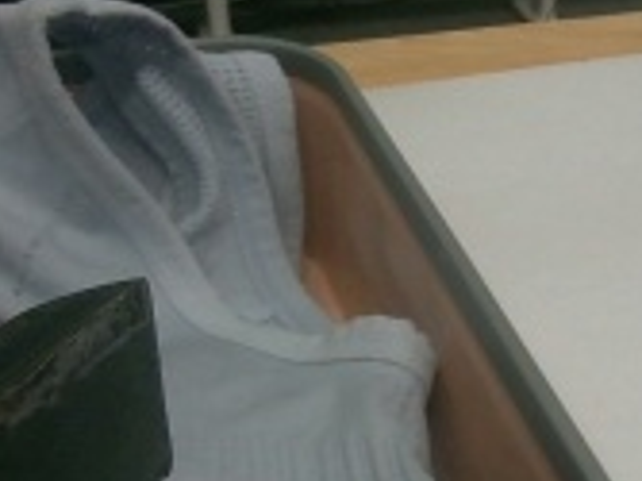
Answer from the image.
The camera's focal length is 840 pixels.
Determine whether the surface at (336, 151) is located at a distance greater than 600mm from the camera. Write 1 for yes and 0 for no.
0
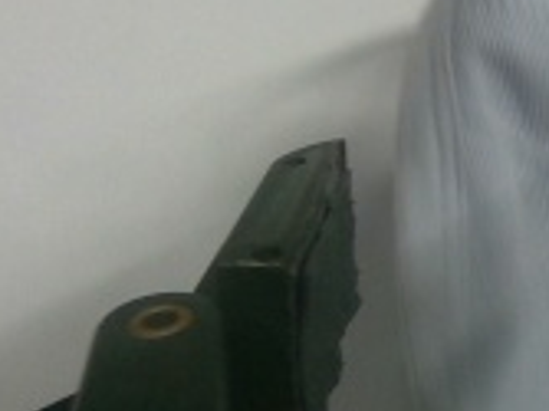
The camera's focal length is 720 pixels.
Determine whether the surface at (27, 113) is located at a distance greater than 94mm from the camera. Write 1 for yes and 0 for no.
1
